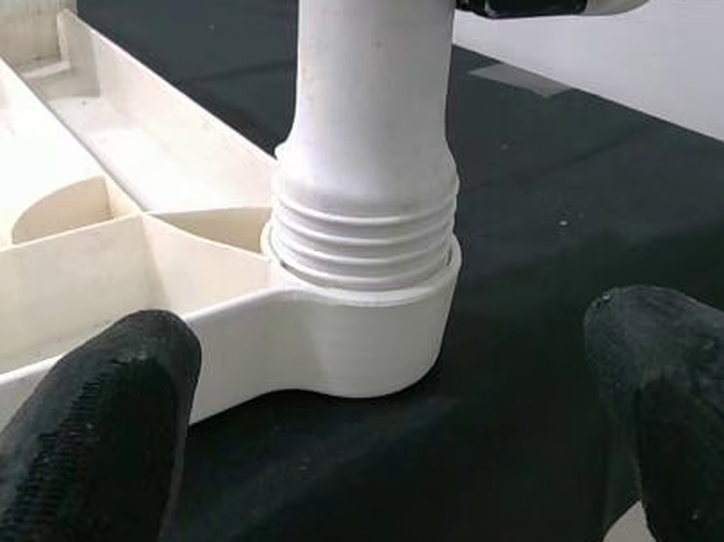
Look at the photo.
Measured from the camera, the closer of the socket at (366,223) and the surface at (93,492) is the surface at (93,492).
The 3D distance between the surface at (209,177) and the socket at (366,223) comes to six inches.
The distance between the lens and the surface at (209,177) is thirteen inches.
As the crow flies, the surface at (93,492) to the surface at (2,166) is thirteen inches.
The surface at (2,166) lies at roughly fourteen inches from the camera.
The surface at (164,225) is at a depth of nine inches.
